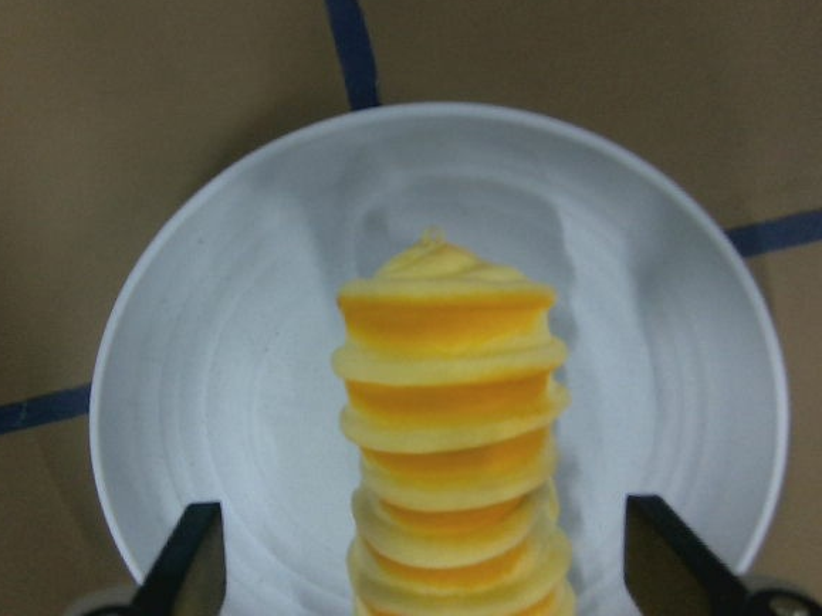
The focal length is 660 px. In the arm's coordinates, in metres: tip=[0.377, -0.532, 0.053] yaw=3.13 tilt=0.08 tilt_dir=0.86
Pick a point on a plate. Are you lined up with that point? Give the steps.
Plate: pixel (217, 402)
Spot straight below the gripper: (418, 500)
Error right in the picture ≈ -0.063 m
Error up in the picture ≈ 0.008 m
Picture right, in the arm's axes = (cos(yaw), sin(yaw)) = (cos(3.13), sin(3.13)) = (-1.000, 0.012)
Picture up, in the arm's axes = (-sin(yaw), cos(yaw)) = (-0.012, -1.000)
Move = error right × picture right + error up × picture up = -0.063 × (-1.000, 0.012) + 0.008 × (-0.012, -1.000) = (0.063, -0.009) m
Goal = tip + move = (0.377, -0.532) + (0.063, -0.009) = (0.440, -0.541) m
Distance to move = √(0.063² + (-0.009)²) = 0.064 m
Lined up (within 0.02 m)? 0.064 ≥ 0.02, so no
